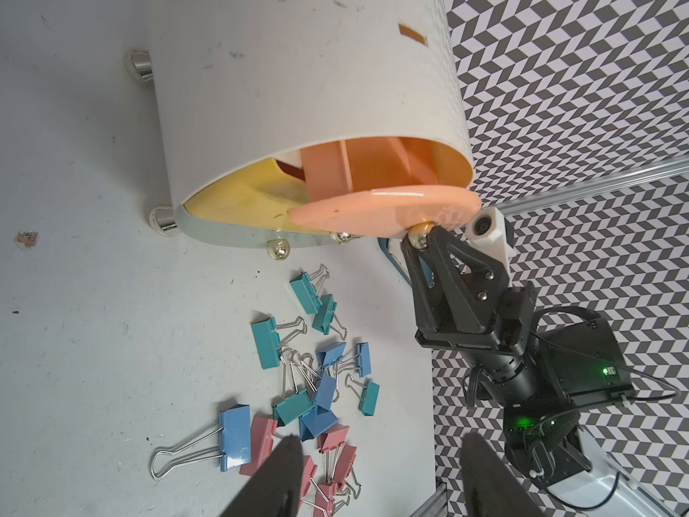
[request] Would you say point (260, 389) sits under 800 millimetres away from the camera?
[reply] Yep
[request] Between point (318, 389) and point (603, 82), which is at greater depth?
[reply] point (603, 82)
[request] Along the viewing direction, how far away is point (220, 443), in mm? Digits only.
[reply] 283
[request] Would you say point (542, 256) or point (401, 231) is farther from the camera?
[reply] point (542, 256)
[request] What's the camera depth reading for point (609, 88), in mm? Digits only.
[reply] 512
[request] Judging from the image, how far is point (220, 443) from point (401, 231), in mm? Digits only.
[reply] 259
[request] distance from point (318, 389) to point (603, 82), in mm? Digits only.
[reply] 692
